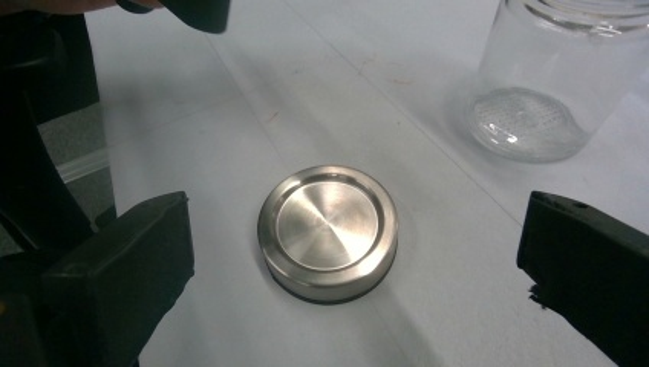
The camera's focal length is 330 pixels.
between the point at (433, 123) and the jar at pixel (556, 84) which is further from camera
point at (433, 123)
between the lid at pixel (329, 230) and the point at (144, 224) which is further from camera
lid at pixel (329, 230)
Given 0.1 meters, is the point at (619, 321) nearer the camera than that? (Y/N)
Y
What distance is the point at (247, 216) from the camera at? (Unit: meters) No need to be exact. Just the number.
0.20
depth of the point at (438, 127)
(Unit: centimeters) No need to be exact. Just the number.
23
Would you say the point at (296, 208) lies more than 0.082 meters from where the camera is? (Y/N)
Y
